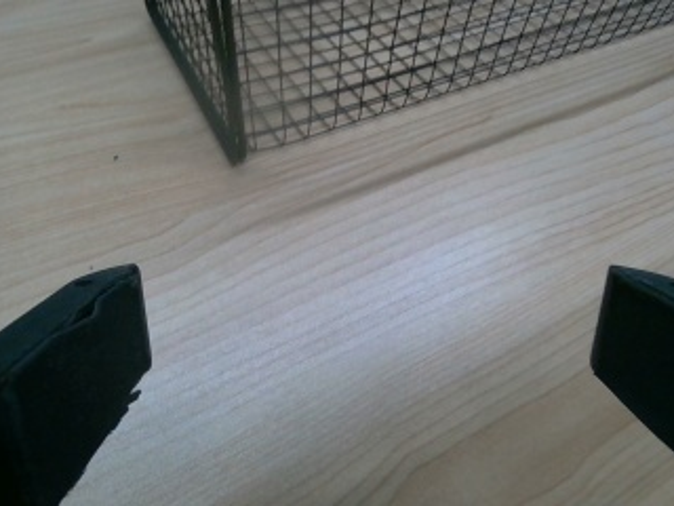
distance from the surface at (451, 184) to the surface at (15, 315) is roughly eighteen centimetres
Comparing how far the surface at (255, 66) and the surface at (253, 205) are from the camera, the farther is the surface at (255, 66).
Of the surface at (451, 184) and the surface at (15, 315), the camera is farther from the surface at (451, 184).
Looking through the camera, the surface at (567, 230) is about nineteen centimetres away.
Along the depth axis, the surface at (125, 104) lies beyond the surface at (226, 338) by seven centimetres.
